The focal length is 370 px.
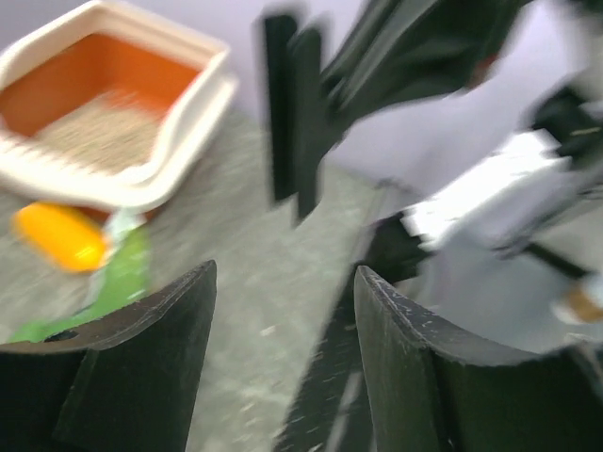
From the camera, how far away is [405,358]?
0.256 ft

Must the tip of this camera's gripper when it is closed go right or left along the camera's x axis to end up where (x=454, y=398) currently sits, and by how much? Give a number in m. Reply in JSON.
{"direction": "right", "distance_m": 0.029}

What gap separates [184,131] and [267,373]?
356 mm

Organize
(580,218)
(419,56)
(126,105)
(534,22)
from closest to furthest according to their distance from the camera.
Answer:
(419,56) → (534,22) → (126,105) → (580,218)

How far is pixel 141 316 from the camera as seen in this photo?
0.294 ft

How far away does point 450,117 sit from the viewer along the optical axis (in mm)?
702

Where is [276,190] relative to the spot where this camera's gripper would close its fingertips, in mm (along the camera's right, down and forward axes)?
(-6, -36, 32)

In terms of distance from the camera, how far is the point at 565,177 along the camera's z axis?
27.16 inches

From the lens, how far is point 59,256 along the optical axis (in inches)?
18.39

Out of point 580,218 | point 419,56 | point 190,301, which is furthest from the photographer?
point 580,218

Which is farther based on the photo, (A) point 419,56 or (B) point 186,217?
(B) point 186,217

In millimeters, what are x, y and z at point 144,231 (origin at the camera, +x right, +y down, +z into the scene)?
(-238, 4, 561)

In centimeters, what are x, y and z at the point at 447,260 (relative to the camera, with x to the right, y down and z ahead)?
(29.2, 6.4, 73.1)

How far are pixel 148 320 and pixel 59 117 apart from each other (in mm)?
686

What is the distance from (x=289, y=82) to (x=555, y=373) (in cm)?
12.9

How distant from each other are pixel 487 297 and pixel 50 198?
73.5 centimetres

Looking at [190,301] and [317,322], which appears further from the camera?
[317,322]

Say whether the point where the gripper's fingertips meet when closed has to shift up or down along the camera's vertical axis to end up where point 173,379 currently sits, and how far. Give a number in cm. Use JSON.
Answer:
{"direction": "down", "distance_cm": 2.4}

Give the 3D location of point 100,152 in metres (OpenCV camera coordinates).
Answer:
(-0.331, -0.127, 0.606)

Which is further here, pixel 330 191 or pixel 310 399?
pixel 330 191

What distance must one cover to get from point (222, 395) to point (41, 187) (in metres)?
0.333

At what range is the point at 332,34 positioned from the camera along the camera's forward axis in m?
0.688

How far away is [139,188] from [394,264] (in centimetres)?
36.0

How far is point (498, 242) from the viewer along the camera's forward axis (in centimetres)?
81.2

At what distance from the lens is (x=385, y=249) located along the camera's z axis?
538mm

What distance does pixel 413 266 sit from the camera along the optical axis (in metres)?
0.532

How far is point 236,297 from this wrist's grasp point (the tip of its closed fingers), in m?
0.412
